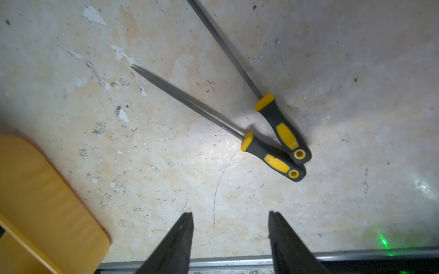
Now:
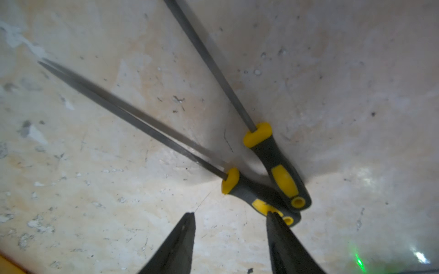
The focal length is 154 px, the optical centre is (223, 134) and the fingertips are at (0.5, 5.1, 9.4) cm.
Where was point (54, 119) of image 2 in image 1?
[134, 103]
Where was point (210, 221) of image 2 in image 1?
[234, 182]
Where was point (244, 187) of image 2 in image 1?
[257, 145]
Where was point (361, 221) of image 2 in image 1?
[367, 183]
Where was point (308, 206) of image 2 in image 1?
[309, 159]
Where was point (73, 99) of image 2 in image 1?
[146, 89]
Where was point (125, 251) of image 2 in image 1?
[170, 212]
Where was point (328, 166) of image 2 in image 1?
[325, 128]
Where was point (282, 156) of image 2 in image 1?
[284, 117]
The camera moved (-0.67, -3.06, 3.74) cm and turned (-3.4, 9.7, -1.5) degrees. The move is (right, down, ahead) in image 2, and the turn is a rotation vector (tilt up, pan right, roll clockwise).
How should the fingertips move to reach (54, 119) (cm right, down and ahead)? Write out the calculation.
Match in image 1: (134, 103)
Lens distortion: small
Without the rotation = (134, 103) rotated by (3.4, -9.7, 1.5) degrees = (94, 86)
Disparity in x = 94 - 54 = 40 px
Pixels from centre = 94 - 223 = -129 px
Depth = (focal length × move right - pixels from centre × move ahead) / disparity = (154 × (-0.67) - (-129) × 3.74) / 40 = (-103.18 - (-482.46)) / 40 = 379.28 / 40 = 9.5 cm
Right of the camera = (x - centre x) × depth / focal length = (54 - 223) × 9.5 / 154 = -10.4 cm
Down from the camera = (y - centre y) × depth / focal length = (119 - 134) × 9.5 / 154 = -0.9 cm
From the fingertips = (right, down, depth) - fingertips = (-10.4, -0.9, 9.5) - (0.5, 5.1, 9.4) = (-10.9, -6.0, 0.1) cm
Would the fingertips close on that exact spot? no
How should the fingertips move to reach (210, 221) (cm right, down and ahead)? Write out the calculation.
Match in image 1: (234, 182)
Lens distortion: small
Without the rotation = (234, 182) rotated by (3.4, -9.7, 1.5) degrees = (207, 172)
Disparity in y = 172 - 221 = -49 px
Pixels from centre = 172 - 134 = 38 px
Depth = (focal length × move down - pixels from centre × move ahead) / disparity = (154 × (-3.06) - 38 × 3.74) / (-49) = (-471.24 - 142.12) / (-49) = -613.36 / (-49) = 12.5 cm
Right of the camera ≈ -1.1 cm
Down from the camera ≈ 6.6 cm
From the fingertips = (right, down, depth) - fingertips = (-1.1, 6.6, 12.5) - (0.5, 5.1, 9.4) = (-1.6, 1.5, 3.1) cm
Would the fingertips close on that exact spot? no
